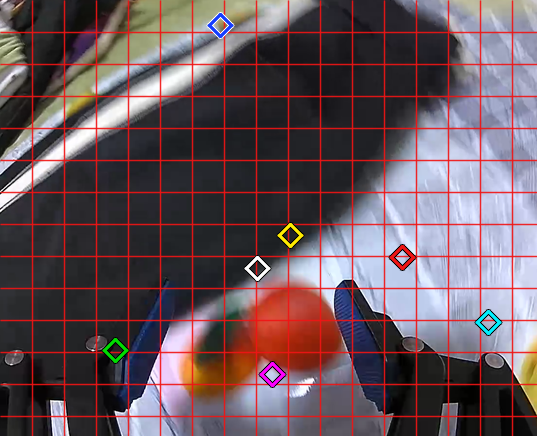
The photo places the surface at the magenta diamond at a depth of 5.0 inches.
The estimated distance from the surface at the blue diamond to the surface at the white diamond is 13.0 inches.
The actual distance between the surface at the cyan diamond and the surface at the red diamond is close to 2.3 inches.
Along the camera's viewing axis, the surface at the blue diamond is 12.9 inches out.
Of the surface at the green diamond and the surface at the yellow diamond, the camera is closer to the surface at the green diamond.
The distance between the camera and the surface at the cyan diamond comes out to 4.3 inches.
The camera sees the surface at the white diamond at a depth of 6.2 inches.
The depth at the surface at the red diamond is 5.5 inches.
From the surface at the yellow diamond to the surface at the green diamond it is 4.3 inches.
